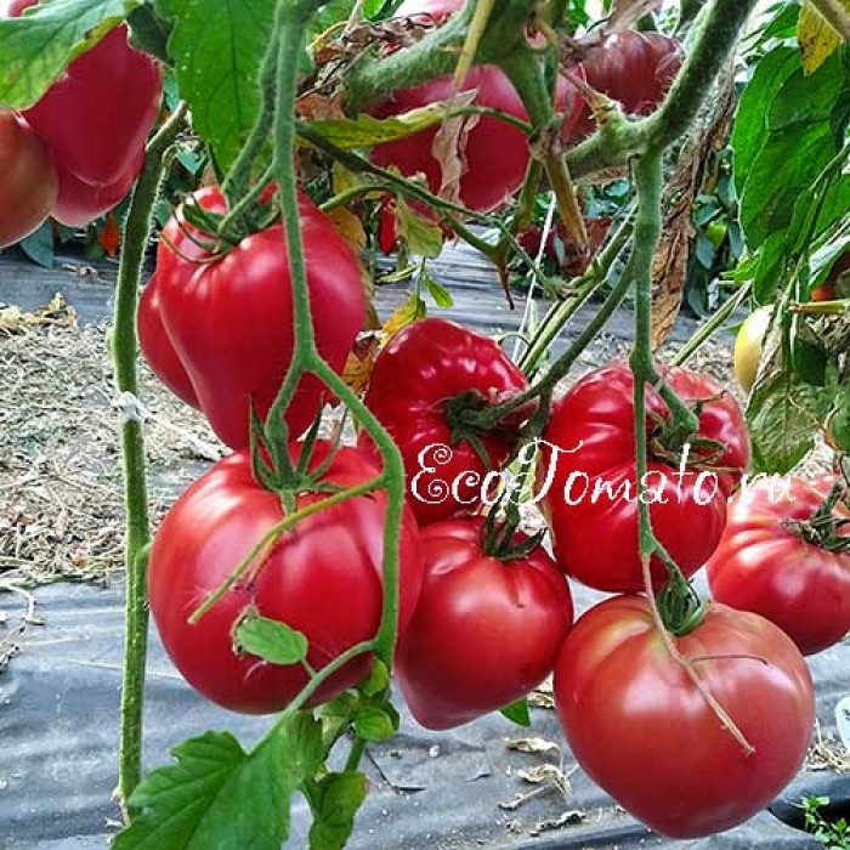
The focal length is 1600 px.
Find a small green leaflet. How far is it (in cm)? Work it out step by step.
Pixel: (225, 792)
Endpoints: (113, 843), (322, 748)
Size in the image = sqrt((322 - 113)**2 + (843 - 748)**2) = 230 px
Actual size ~ 7.5 cm
Depth = focal length * actual size / size in the image = 1600 * 7.5 / 230 = 52.2 cm
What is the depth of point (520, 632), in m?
0.661
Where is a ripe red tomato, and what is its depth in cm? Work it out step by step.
Pixel: (284, 584)
Endpoints: (158, 628), (413, 521)
Size in the image = sqrt((413 - 158)**2 + (628 - 521)**2) = 277 px
Actual size ~ 9.7 cm
Depth = focal length * actual size / size in the image = 1600 * 9.7 / 277 = 56.0 cm
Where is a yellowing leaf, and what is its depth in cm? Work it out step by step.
Pixel: (378, 126)
Endpoints: (313, 130), (445, 113)
Size in the image = sqrt((445 - 313)**2 + (130 - 113)**2) = 133 px
Actual size ~ 4.9 cm
Depth = focal length * actual size / size in the image = 1600 * 4.9 / 133 = 58.9 cm
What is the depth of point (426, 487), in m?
0.704
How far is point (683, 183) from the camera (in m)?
0.718
